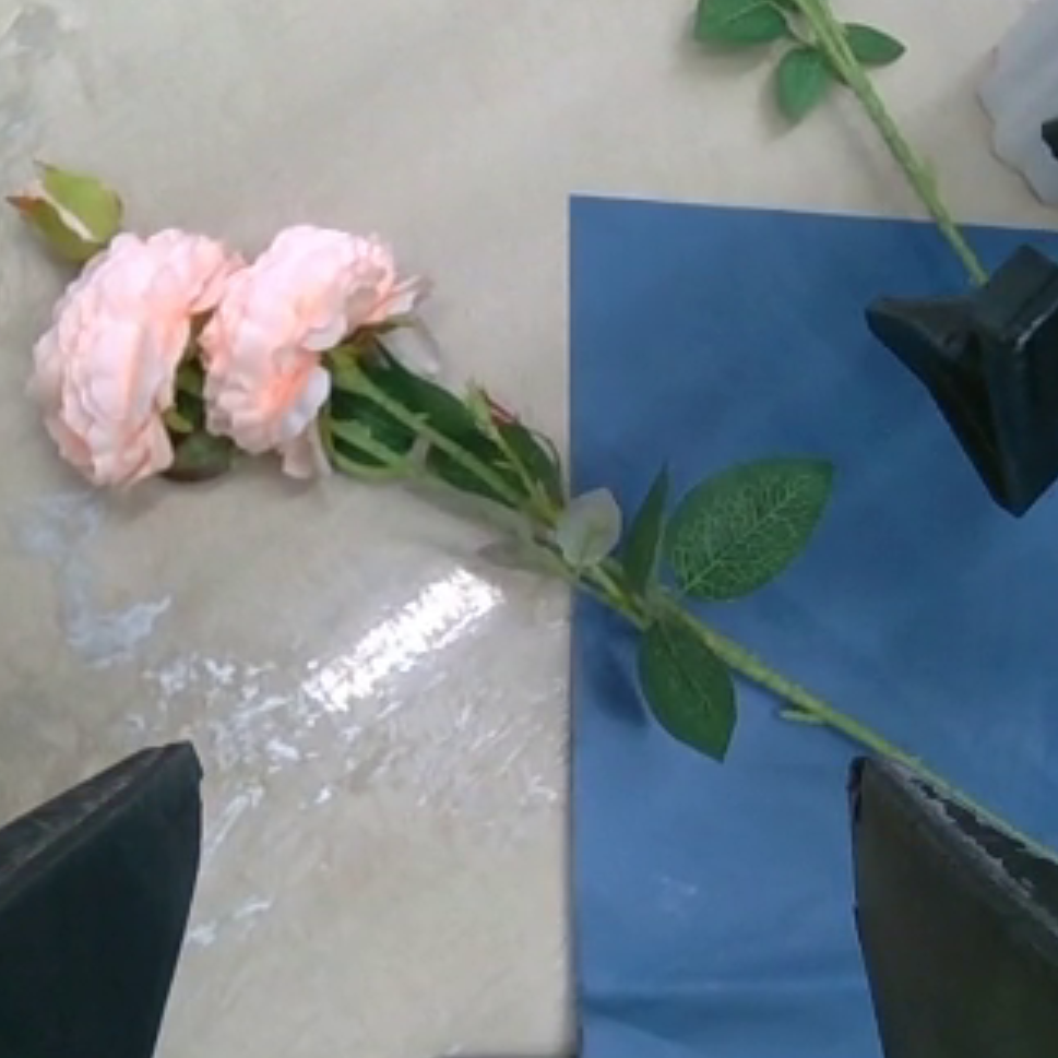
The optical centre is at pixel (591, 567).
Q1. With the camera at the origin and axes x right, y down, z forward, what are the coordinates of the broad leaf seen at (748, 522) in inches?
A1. (1.7, -0.5, 13.7)

